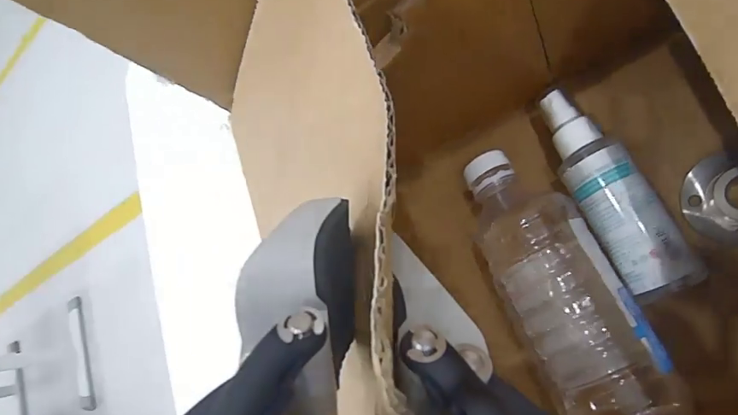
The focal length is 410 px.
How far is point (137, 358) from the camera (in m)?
1.425
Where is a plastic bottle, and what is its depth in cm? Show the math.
Position in the image: (612, 378)
Opposite edges: (518, 328), (613, 272)
Apparent size = sqrt((613 - 518)^2 + (328 - 272)^2) = 110 px
Actual size ≈ 6.8 cm
Depth = focal length * actual size / apparent size = 410 * 6.8 / 110 = 25.3 cm
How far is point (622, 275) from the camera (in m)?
0.248
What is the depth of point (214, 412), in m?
0.074
